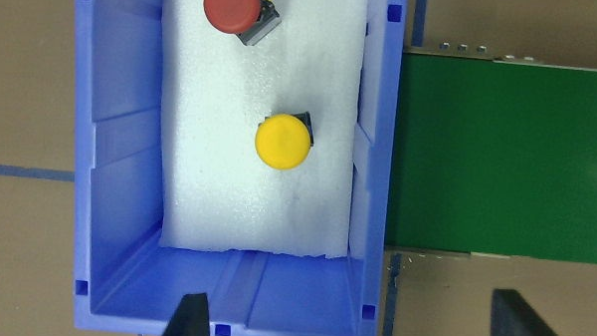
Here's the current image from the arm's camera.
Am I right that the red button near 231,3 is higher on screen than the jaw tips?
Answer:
yes
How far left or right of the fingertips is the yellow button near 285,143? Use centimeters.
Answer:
3.1 left
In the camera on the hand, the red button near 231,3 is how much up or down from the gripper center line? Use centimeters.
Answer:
12.8 up
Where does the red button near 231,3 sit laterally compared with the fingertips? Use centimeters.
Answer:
6.6 left
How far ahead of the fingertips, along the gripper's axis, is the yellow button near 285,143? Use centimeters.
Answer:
16.2
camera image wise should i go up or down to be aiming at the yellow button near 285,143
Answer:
up
